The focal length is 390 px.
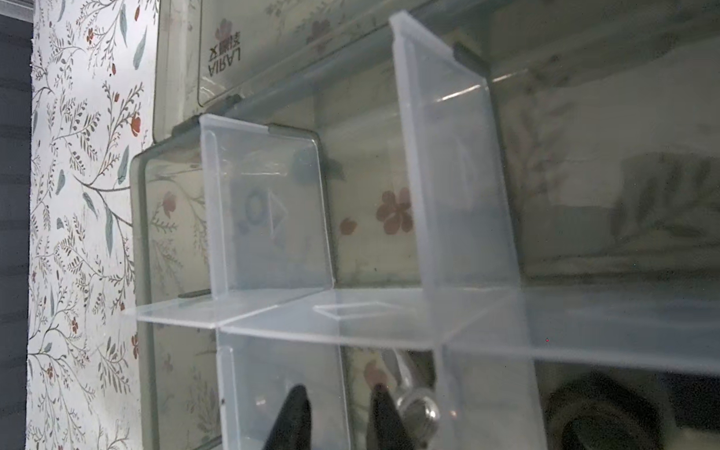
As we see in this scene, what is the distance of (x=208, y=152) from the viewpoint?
0.394 feet

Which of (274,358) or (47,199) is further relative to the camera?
(47,199)

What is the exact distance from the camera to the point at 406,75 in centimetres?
7.6

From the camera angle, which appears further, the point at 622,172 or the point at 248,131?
the point at 248,131

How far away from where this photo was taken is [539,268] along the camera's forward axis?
117 mm

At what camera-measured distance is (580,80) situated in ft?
0.36

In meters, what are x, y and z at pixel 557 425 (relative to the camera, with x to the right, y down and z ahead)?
(0.050, 0.047, 0.108)

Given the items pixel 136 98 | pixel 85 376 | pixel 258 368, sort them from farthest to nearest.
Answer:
pixel 85 376 > pixel 136 98 > pixel 258 368

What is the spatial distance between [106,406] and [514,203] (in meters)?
0.35

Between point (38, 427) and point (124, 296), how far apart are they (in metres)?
0.27

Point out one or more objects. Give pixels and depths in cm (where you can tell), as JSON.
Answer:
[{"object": "clear divider", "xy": [454, 182]}, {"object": "silver fastener", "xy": [418, 408]}, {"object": "organiser case", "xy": [143, 206], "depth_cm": 17.3}]

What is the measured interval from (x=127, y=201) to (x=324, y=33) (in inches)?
8.36

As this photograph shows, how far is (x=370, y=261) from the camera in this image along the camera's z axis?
15.4cm

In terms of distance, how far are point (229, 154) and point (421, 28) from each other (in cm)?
7.3

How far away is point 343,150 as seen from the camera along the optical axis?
0.521 ft

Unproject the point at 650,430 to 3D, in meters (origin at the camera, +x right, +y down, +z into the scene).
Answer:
(0.066, 0.043, 0.097)

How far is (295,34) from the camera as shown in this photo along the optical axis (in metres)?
0.17

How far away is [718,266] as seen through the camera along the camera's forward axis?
9.5cm
